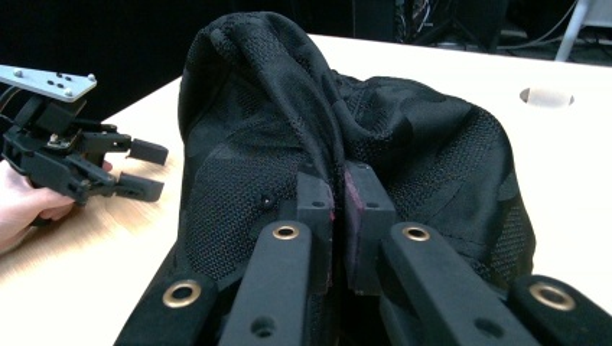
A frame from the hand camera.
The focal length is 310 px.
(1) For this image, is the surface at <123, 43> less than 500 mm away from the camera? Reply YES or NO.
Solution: NO
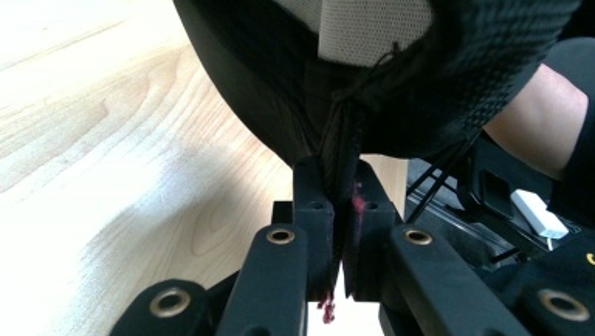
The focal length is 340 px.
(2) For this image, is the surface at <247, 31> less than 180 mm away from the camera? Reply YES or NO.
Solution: YES
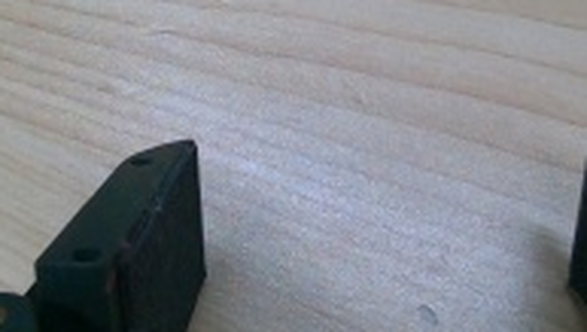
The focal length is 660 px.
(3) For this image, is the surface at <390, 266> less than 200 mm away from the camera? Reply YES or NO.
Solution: YES
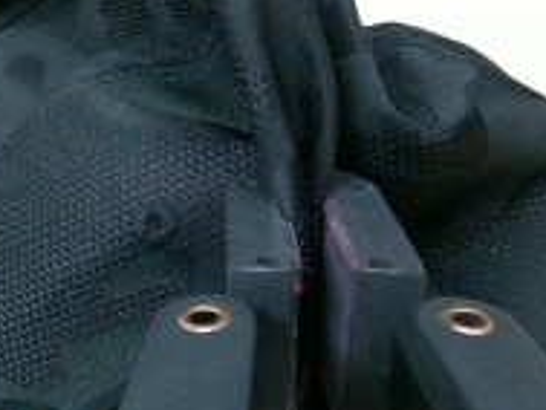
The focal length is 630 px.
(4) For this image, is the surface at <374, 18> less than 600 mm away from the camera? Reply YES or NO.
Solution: YES
